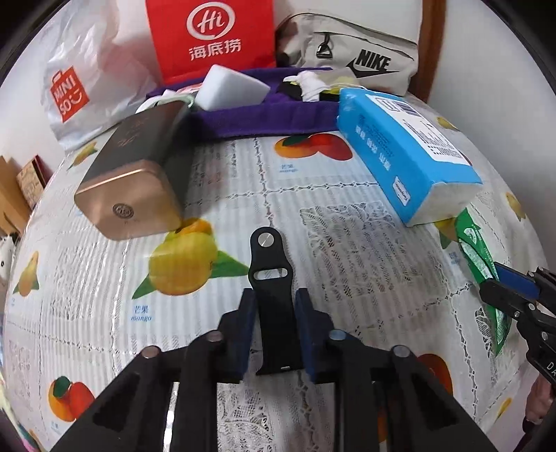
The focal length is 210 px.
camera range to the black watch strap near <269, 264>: 13.4 cm
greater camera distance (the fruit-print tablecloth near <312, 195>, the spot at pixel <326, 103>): the spot at pixel <326, 103>
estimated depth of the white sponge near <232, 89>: 17.9 cm
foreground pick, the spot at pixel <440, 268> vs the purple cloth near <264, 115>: the spot at pixel <440, 268>
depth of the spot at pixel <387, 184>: 16.2 cm
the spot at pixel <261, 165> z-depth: 19.0 cm
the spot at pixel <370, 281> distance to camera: 12.9 cm
